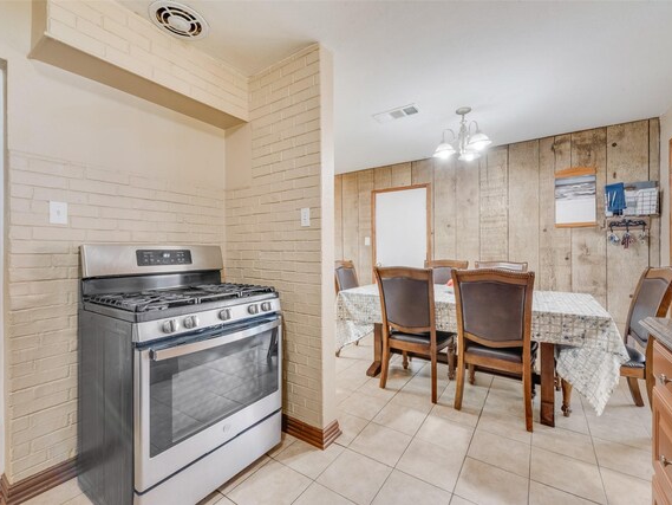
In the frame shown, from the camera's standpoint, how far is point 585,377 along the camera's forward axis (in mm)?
1835

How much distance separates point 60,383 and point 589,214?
174 inches

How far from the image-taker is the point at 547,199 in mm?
3405

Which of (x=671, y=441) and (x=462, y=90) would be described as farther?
(x=462, y=90)

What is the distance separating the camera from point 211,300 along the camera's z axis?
1458 mm

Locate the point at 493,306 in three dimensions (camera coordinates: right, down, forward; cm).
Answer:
(99, 34, 194)

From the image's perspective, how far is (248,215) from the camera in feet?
7.12

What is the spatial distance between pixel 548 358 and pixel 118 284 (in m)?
2.57

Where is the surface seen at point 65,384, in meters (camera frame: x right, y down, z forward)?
(-1.31, 0.64, 1.57)

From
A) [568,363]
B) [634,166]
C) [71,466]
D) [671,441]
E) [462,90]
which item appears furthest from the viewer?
[634,166]

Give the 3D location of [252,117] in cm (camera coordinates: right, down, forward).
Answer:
(-56, -92, 215)

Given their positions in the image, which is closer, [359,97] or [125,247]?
[125,247]

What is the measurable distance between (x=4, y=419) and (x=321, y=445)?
1.49 m

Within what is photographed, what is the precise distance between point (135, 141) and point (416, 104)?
82.1 inches

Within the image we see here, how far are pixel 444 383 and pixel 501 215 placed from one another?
218 cm

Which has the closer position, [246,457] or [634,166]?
[246,457]

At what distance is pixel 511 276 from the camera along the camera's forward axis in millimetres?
1831

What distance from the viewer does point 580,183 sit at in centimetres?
323

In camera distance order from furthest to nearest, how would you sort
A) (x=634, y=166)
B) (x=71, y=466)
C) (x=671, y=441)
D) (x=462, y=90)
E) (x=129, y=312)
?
(x=634, y=166), (x=462, y=90), (x=71, y=466), (x=129, y=312), (x=671, y=441)

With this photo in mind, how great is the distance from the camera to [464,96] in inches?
96.8

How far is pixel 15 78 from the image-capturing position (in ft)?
4.76

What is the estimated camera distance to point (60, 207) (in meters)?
1.56

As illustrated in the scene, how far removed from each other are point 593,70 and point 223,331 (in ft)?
9.39
